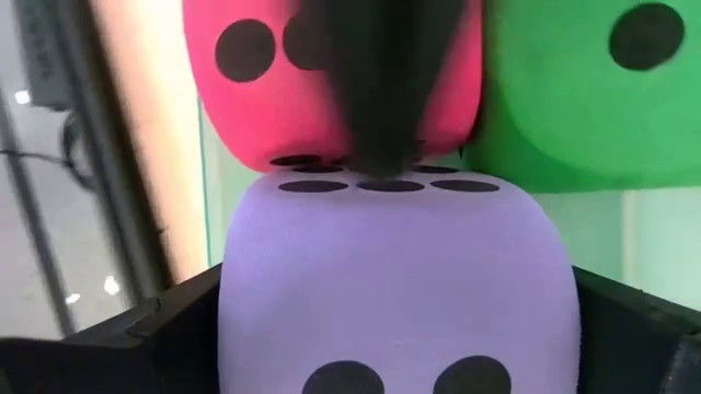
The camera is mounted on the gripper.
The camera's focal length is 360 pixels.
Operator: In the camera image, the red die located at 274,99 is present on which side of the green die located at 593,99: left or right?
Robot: Left.
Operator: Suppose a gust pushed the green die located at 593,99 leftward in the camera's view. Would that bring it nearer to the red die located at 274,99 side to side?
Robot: Yes.
